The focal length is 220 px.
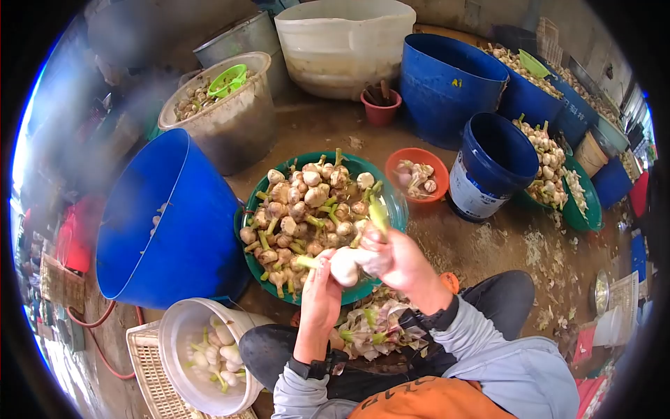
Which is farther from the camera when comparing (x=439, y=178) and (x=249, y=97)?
(x=439, y=178)

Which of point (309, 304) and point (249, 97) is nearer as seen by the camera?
point (309, 304)

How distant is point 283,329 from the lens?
0.377 metres

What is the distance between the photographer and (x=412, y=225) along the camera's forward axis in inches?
32.56

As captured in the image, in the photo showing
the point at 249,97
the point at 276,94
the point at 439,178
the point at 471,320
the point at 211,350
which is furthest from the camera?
the point at 276,94

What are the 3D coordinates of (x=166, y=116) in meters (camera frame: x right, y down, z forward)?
(-0.859, -0.489, 0.743)

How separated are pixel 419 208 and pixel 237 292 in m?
0.809

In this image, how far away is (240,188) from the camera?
983 millimetres

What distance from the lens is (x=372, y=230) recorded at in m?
0.286

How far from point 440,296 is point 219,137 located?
3.123 ft

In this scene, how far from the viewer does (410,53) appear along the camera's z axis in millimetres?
706

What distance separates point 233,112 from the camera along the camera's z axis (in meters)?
0.741

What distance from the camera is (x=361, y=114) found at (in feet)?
3.775

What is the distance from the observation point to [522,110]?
728mm

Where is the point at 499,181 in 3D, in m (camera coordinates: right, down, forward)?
(0.521, -0.102, 0.536)

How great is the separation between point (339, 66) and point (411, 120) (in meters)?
0.475

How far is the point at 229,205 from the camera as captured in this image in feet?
2.040

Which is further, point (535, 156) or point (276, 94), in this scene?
point (276, 94)

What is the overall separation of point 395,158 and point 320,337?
785mm

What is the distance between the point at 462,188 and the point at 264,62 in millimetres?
1007

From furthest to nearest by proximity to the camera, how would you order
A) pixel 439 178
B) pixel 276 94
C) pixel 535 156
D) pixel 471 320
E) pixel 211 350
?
pixel 276 94, pixel 439 178, pixel 535 156, pixel 211 350, pixel 471 320

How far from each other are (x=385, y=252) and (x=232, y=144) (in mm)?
891

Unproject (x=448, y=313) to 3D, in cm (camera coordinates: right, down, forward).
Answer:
(16.2, 14.4, 25.5)
